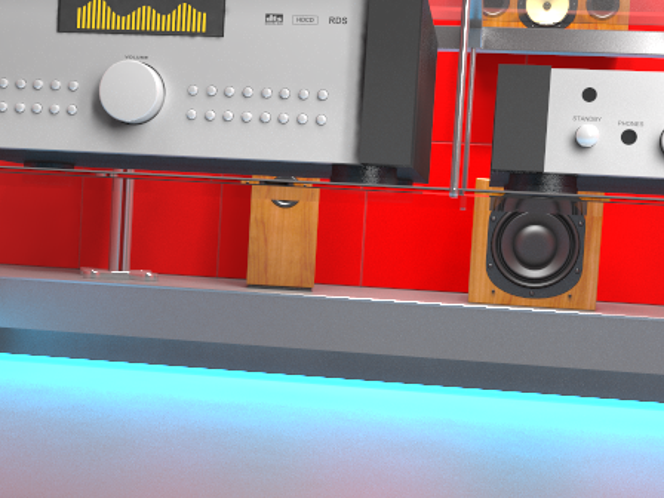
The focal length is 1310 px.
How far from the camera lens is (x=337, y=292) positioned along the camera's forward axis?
13.1 ft

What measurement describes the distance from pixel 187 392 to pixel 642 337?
4.07ft

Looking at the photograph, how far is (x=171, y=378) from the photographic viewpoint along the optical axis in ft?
12.0

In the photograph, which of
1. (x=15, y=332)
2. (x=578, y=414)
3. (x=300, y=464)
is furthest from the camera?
(x=15, y=332)

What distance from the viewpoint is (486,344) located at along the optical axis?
3659 mm

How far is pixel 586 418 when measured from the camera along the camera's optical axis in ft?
11.0

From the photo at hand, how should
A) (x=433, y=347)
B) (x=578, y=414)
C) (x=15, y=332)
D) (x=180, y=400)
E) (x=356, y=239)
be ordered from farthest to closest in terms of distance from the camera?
(x=356, y=239)
(x=15, y=332)
(x=433, y=347)
(x=578, y=414)
(x=180, y=400)

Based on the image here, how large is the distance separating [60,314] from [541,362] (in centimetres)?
138

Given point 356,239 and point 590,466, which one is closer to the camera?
point 590,466

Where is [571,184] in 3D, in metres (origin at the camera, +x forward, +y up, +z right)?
(1.03, 0.05, 0.18)

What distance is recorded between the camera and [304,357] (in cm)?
392

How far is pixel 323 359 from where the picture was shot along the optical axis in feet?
12.8

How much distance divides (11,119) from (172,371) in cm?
284

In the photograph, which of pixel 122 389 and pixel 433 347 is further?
pixel 433 347

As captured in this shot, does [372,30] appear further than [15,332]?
No

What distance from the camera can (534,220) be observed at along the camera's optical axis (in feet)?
12.6

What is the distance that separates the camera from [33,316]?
3.80 m

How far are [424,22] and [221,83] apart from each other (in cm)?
17

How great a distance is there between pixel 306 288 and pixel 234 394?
669 mm

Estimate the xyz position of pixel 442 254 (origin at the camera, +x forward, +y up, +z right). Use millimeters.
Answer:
(4458, -19, 368)

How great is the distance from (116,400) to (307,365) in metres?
0.90

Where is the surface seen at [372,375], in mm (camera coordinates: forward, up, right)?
(3894, -376, 120)

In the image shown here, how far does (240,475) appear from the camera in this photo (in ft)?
7.58
